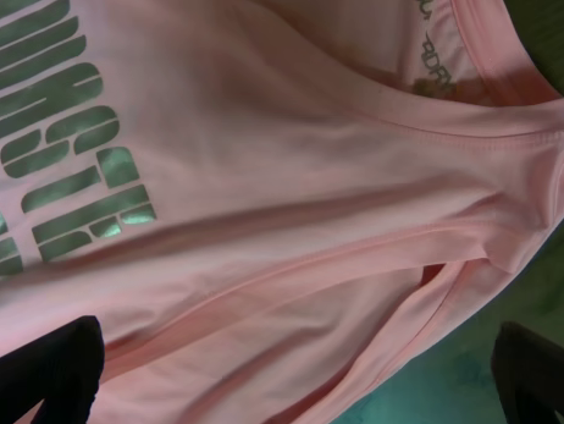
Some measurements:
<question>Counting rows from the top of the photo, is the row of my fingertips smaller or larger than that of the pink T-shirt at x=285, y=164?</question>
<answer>larger</answer>
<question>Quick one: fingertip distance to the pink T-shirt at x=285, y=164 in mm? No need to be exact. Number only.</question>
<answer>117</answer>
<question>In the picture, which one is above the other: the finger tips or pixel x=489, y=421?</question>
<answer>the finger tips</answer>
